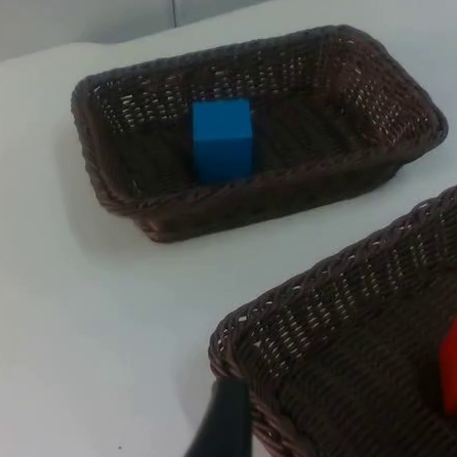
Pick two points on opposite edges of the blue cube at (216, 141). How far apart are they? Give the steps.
Real size ~ 4.8 cm
Edge pixels: (194, 143), (252, 140)
Size in pixels = sqrt((252 - 194)**2 + (143 - 140)**2) = 58 px
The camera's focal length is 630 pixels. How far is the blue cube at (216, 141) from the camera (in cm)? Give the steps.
Depth = focal length * real size / size in pixels = 630 * 4.8 / 58 = 52.1 cm
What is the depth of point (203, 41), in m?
0.74
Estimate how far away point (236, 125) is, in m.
0.53
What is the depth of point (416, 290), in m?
0.47
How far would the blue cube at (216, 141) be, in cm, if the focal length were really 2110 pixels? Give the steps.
Depth = focal length * real size / size in pixels = 2110 * 4.8 / 58 = 174.6 cm
